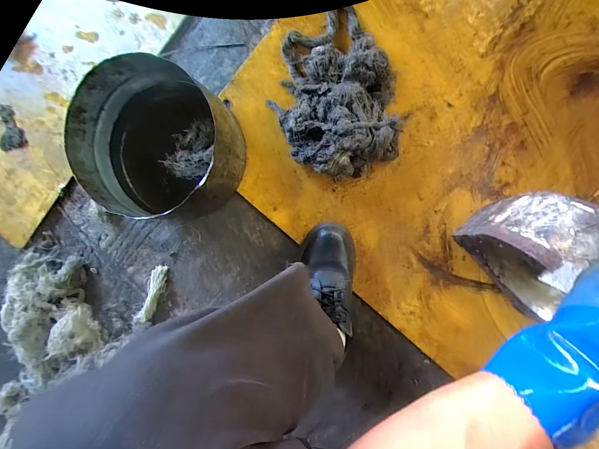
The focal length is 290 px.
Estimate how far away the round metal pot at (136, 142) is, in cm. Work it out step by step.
Edge pixels: (64, 139), (244, 139)
Actual span ≈ 30.9 cm
Apparent span = 244 − 64 = 180 px
Distance = focal length × actual span ÷ apparent span = 290 × 30.9 ÷ 180 = 49.8 cm
